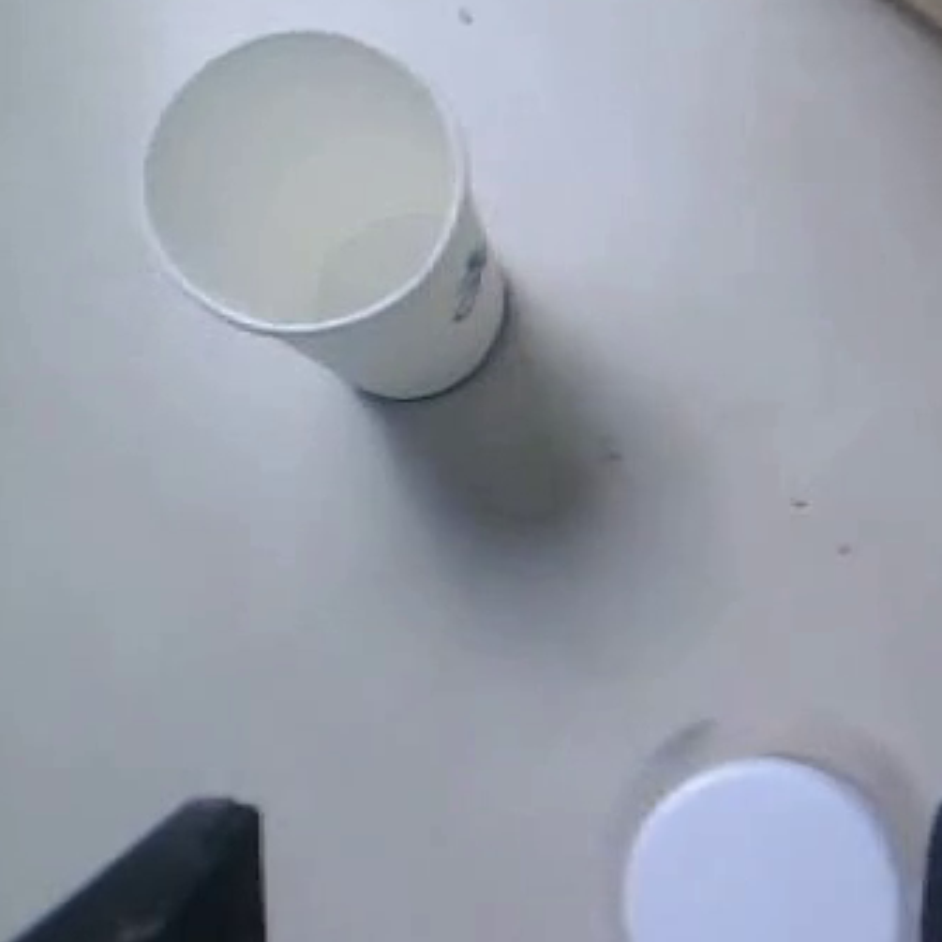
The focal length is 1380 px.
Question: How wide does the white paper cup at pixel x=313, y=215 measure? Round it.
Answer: approximately 9 centimetres

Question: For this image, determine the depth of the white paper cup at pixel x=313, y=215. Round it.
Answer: approximately 37 centimetres

